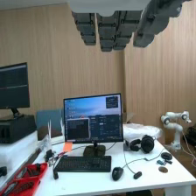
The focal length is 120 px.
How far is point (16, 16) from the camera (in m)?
2.708
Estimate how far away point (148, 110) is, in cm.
262.5
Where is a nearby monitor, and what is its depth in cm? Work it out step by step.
Pixel: (94, 119)
Endpoints: (65, 126), (122, 123)
Apparent size = sqrt((122 - 65)**2 + (126 - 123)**2) = 57 px
True size ~ 53.1 cm
Distance = focal length * true size / apparent size = 120 * 53.1 / 57 = 111.8 cm
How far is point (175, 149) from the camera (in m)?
2.580
